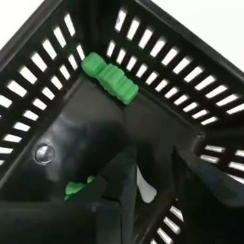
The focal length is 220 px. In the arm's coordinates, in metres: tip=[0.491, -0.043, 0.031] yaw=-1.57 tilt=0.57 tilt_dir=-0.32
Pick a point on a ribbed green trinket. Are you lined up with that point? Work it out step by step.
Ribbed green trinket: pixel (110, 78)
Spot straight below the gripper: (148, 157)
Error right in the image ≈ -0.025 m
Error up in the image ≈ 0.042 m
Image right, in the arm's axes = (cos(yaw), sin(yaw)) = (cos(-1.57), sin(-1.57)) = (0.001, -1.000)
Image up, in the arm's axes = (-sin(yaw), cos(yaw)) = (1.000, 0.001)
Move = error right × image right + error up × image up = -0.025 × (0.001, -1.000) + 0.042 × (1.000, 0.001) = (0.042, 0.025) m
Goal = tip + move = (0.491, -0.043) + (0.042, 0.025) = (0.533, -0.018) m
Distance to move = √(0.042² + 0.025²) = 0.049 m
Lined up (within 0.02 m)? 0.049 ≥ 0.02, so no
